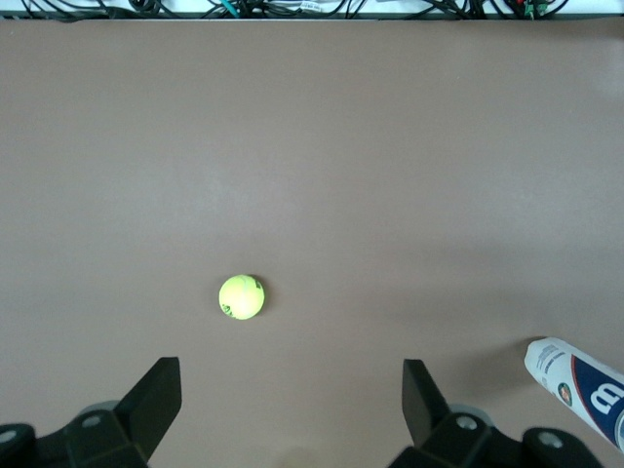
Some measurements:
Operator: Point x=292, y=125 — depth?
A. 165 cm
B. 99 cm
C. 60 cm
Robot: C.
Operator: I'd like the distance from the camera to point x=319, y=451.
A. 98 cm
B. 63 cm
Robot: B.
Operator: What is the depth value of point x=202, y=304?
A. 62 cm
B. 126 cm
Robot: A.
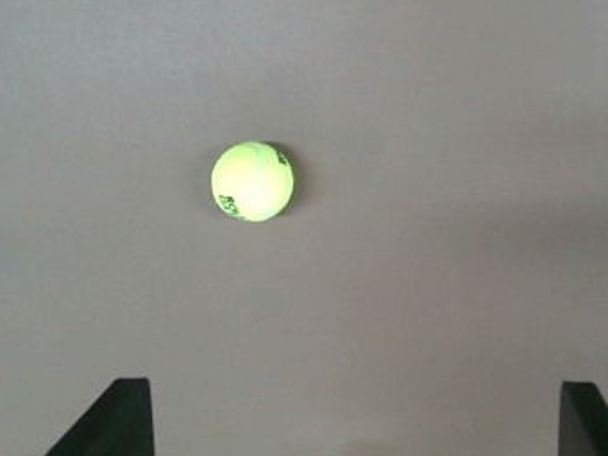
Operator: Point x=571, y=156 — depth?
A. 269 cm
B. 59 cm
C. 126 cm
Robot: B.
Operator: I'd like the distance from the camera to point x=378, y=328.
A. 66 cm
B. 32 cm
Robot: A.
Operator: What is the depth value of point x=532, y=15?
A. 18 cm
B. 57 cm
C. 10 cm
D. 32 cm
Robot: B.
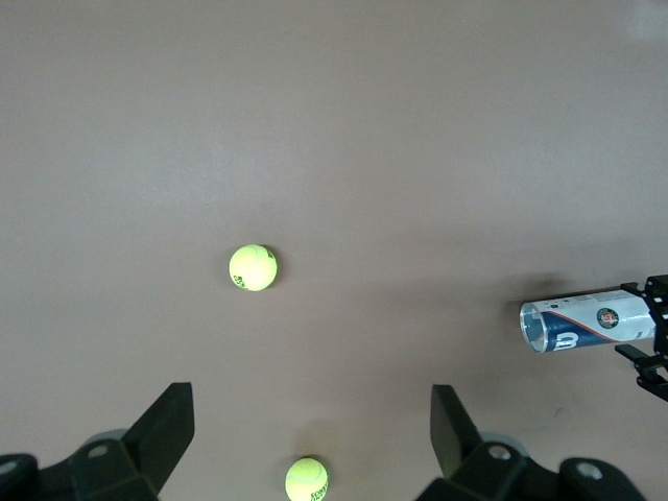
Operator: Point x=534, y=62 — depth?
A. 59 cm
B. 29 cm
C. 120 cm
D. 14 cm
Robot: A.
Operator: I'd like the distance from the camera to point x=630, y=272.
A. 180 cm
B. 89 cm
C. 63 cm
D. 127 cm
Robot: C.
Operator: What is the depth value of point x=193, y=96?
A. 60 cm
B. 29 cm
C. 15 cm
Robot: A.
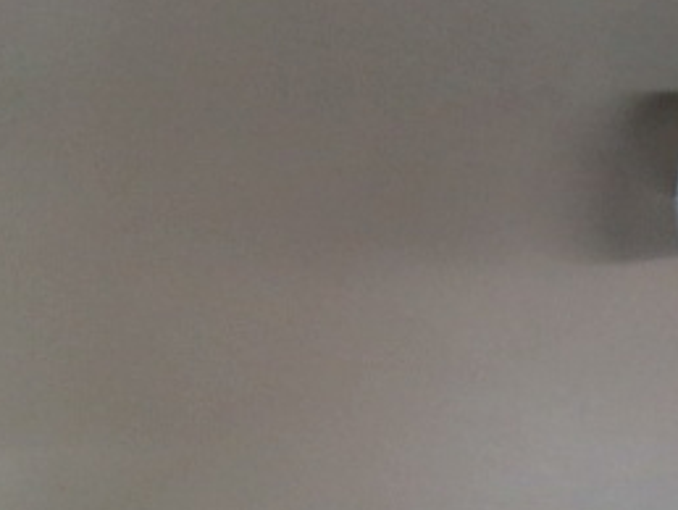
Operator: Point x=145, y=324 — depth?
A. 20 cm
B. 40 cm
Robot: B.
Operator: I'd like the distance from the camera to point x=369, y=145.
A. 37 cm
B. 21 cm
Robot: A.
Operator: What is the depth value of point x=271, y=101?
A. 35 cm
B. 22 cm
C. 56 cm
Robot: A.
